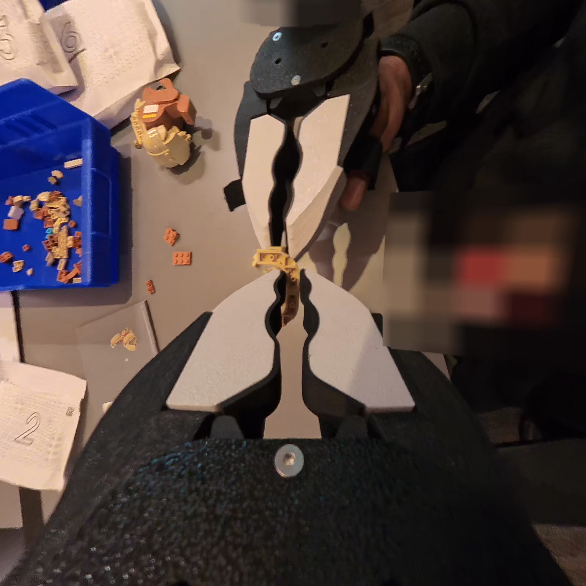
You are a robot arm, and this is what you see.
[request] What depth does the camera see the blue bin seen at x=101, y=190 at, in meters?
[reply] 0.297
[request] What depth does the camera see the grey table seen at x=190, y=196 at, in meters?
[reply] 0.309
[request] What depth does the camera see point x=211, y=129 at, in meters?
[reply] 0.305
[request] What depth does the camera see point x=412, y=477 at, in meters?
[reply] 0.047
